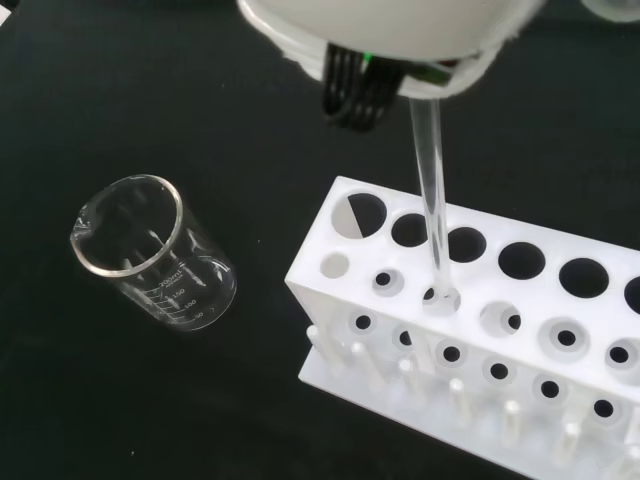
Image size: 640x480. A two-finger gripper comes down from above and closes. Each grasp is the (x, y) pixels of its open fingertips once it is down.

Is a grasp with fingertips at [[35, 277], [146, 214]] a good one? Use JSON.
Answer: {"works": false, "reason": "finger_hits_object"}

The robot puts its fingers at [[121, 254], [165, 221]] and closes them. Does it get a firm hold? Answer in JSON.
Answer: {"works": false, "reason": "too_narrow"}

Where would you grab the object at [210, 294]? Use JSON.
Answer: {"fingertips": [[93, 296], [202, 197]]}

